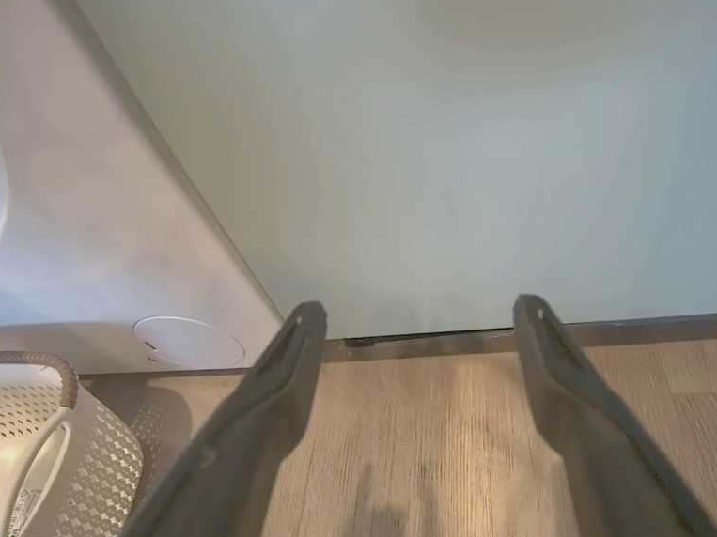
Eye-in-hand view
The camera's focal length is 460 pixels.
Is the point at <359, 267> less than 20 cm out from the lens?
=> no
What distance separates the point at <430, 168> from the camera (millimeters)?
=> approx. 295 mm
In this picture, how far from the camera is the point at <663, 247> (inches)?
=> approx. 12.9 in
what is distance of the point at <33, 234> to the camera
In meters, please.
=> approx. 0.392 m
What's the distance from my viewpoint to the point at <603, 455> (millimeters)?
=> approx. 68 mm
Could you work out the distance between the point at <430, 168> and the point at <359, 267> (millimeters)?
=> approx. 117 mm
